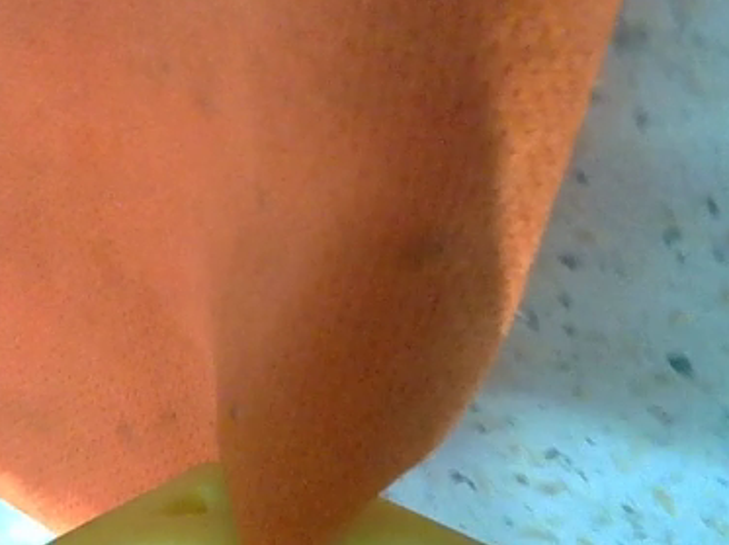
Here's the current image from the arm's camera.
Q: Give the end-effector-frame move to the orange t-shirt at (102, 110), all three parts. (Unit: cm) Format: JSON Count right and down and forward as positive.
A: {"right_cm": -2.4, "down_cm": -3.7, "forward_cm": 4.1}
